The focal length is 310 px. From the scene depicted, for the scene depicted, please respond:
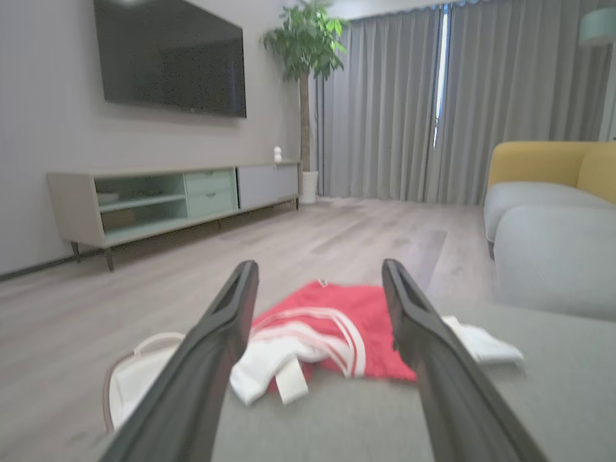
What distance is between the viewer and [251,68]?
291.4 centimetres

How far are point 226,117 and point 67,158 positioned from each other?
1.296 meters

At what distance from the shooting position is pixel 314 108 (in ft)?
13.360

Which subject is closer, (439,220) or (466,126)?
(439,220)

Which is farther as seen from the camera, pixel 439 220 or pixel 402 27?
pixel 402 27

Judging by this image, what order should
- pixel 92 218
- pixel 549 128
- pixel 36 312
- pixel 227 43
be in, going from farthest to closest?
pixel 549 128 > pixel 227 43 > pixel 92 218 > pixel 36 312

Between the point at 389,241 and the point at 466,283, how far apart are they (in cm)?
73.6

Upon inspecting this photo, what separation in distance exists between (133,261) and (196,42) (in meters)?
1.578

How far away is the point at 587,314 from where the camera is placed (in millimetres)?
534

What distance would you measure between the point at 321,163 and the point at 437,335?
4.203 m

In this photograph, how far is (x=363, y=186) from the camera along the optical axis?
156.77 inches

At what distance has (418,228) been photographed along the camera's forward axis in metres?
2.423

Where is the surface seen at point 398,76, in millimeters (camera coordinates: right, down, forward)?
(1020, -1742, 3544)

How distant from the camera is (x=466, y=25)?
314.7 cm

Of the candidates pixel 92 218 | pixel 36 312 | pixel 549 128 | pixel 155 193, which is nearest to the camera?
pixel 36 312

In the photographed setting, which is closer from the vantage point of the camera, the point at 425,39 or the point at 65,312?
the point at 65,312

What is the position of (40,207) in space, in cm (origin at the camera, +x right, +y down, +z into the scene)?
(-139.5, -12.3, 164.1)

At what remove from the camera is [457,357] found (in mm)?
67

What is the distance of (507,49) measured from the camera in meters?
3.025

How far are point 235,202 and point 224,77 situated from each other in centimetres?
101.1

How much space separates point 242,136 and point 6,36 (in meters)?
1.676

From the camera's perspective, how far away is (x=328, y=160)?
412.7cm

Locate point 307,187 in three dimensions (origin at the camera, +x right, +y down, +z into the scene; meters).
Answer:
(-0.009, -0.478, 3.497)
